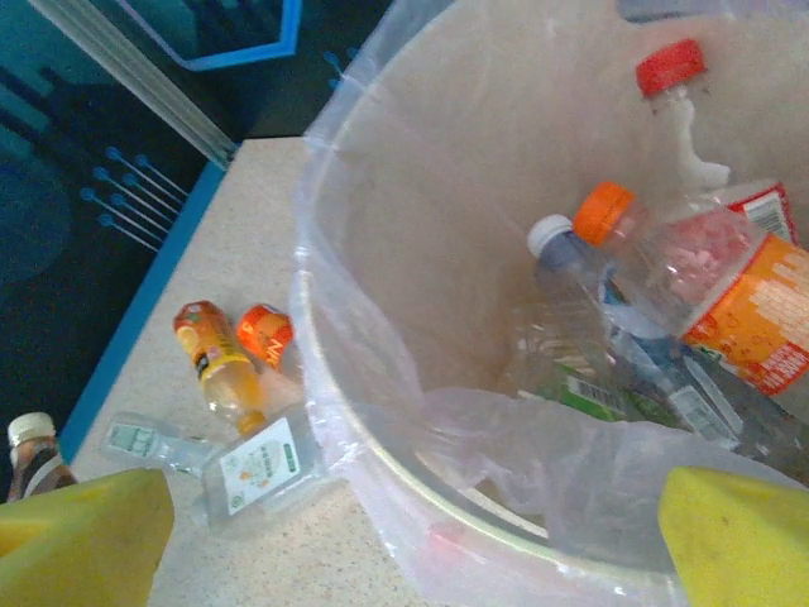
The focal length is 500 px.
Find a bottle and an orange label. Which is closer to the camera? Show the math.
Bottle: pixel (225, 372), depth ≈ 54.9 cm
Orange label: pixel (756, 325), depth ≈ 19.7 cm
Compare the depths: 19.7 < 54.9
Closer: orange label
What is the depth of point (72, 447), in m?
0.709
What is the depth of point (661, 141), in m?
0.269
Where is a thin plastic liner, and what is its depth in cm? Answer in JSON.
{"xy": [470, 129], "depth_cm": 27.5}
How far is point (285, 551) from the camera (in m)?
0.483
